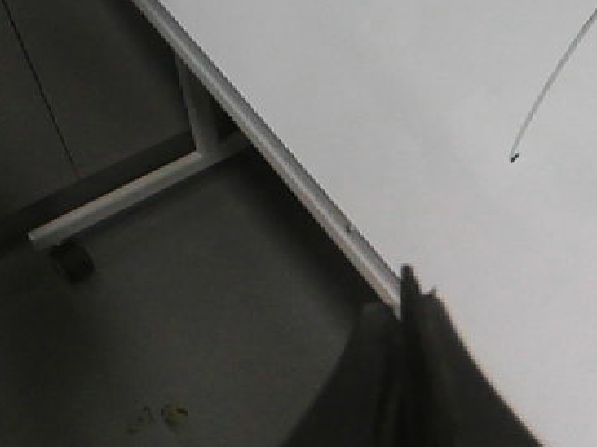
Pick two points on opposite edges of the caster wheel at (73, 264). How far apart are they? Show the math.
Actual span ≈ 6.5 cm
Edge pixels: (62, 243), (81, 279)
Apparent span = √((81 − 62)² + (279 − 243)²) = 41 px
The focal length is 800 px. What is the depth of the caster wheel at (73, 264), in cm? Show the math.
Depth = focal length × actual span / apparent span = 800 × 6.5 / 41 = 126.8 cm
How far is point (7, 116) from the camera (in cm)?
109.0
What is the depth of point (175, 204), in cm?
139.4
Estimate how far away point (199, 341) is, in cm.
122.9
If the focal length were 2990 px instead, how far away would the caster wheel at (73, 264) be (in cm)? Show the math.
Depth = focal length × actual span / apparent span = 2990 × 6.5 / 41 = 474.0 cm
